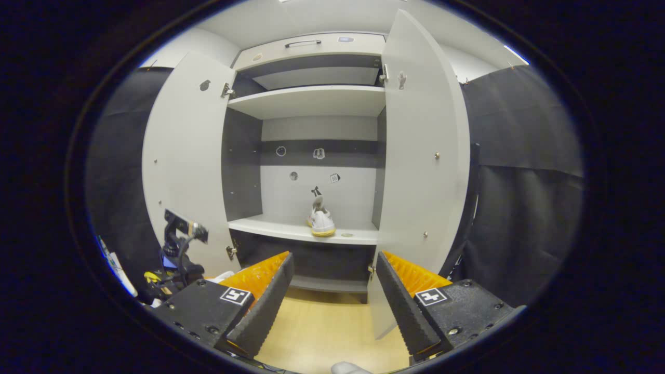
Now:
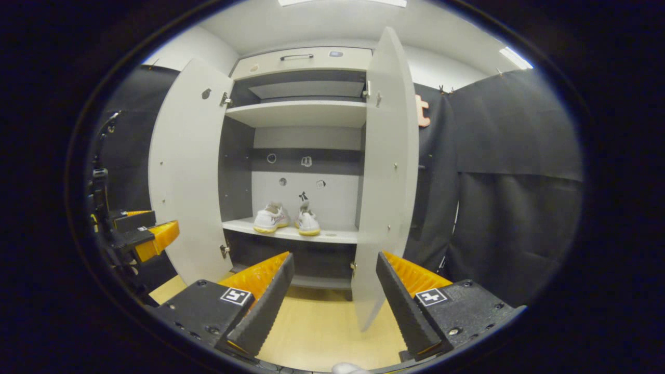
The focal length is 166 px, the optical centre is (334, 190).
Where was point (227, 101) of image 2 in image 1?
[229, 91]
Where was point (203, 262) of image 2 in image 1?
[208, 266]
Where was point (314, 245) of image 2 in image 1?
[329, 247]
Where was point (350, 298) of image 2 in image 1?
[365, 301]
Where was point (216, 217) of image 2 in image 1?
[221, 216]
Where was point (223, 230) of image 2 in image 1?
[229, 231]
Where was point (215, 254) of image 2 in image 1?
[221, 256]
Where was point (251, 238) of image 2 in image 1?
[260, 238]
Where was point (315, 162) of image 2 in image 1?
[328, 155]
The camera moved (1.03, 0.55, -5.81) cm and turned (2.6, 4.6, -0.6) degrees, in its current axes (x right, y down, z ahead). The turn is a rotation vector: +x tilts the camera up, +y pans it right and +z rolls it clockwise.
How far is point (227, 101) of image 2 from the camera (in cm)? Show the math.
Match in image 1: (229, 91)
Lens distortion: too large to triangulate
Estimated depth ~ 40.7 cm
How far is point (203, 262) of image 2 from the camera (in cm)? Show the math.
Match in image 1: (208, 266)
Lens distortion: too large to triangulate
Estimated depth ~ 34.1 cm
